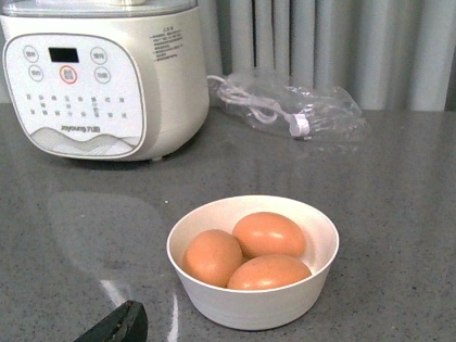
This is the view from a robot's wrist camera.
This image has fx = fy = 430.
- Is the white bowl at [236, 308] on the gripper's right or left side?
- The white bowl at [236, 308]? left.
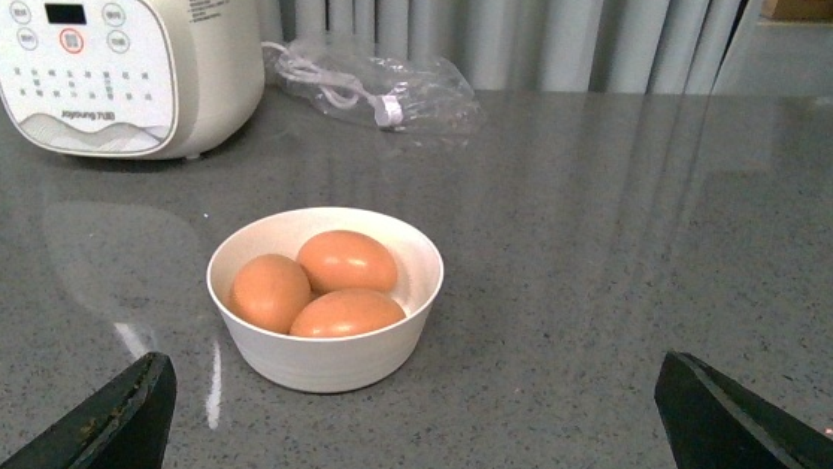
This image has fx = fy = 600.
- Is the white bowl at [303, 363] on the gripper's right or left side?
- The white bowl at [303, 363]? left.
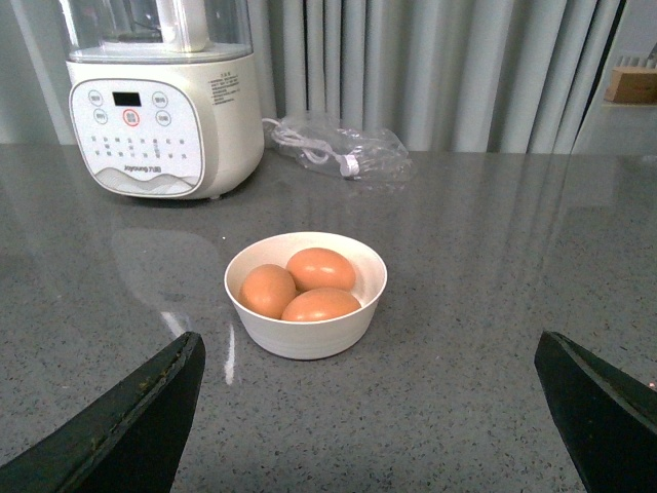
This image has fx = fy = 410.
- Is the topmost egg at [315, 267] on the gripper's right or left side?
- The topmost egg at [315, 267]? left.
